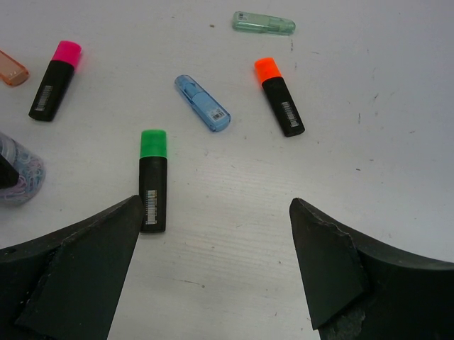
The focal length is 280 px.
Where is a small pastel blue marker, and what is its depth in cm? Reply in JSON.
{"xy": [215, 116], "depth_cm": 30.0}
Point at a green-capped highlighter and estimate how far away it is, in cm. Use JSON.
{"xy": [153, 143], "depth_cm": 28.0}
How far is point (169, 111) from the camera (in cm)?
31.5
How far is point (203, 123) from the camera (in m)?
0.311
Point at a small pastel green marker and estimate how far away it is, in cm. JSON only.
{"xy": [246, 21], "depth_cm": 36.8}
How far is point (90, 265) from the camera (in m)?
0.095
